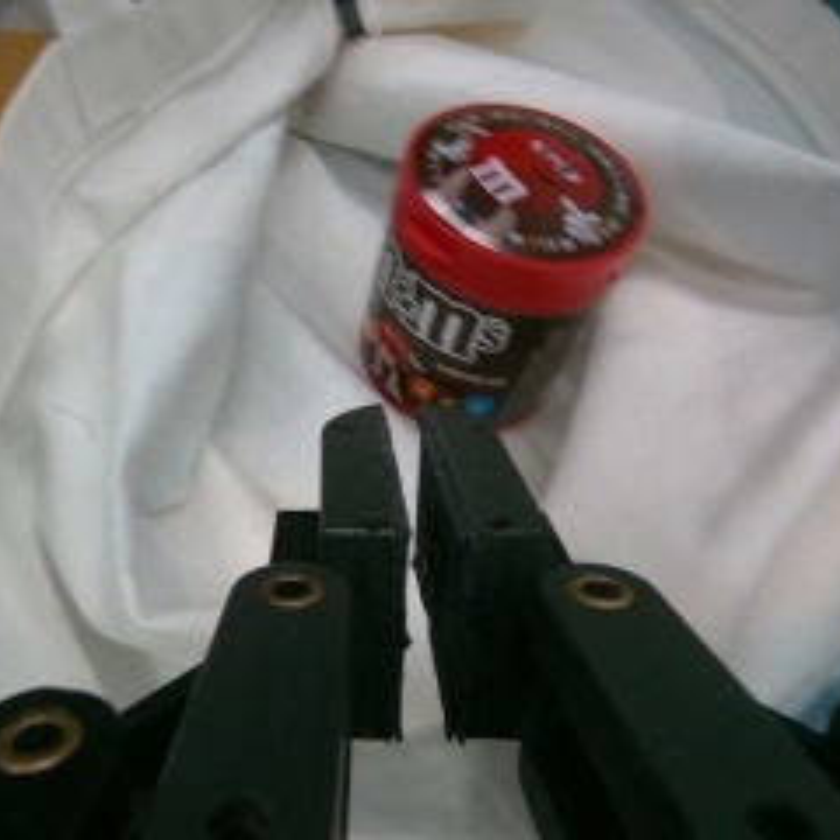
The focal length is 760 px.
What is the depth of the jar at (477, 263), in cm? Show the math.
True span ~ 5.6 cm
Endpoints: (386, 240), (600, 294)
Span in pixels = sqrt((600 - 386)**2 + (294 - 240)**2) = 221 px
Depth = focal length * true span / span in pixels = 760 * 5.6 / 221 = 19.3 cm
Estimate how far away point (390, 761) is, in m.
0.176
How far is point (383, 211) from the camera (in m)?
0.285
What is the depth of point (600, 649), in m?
0.062
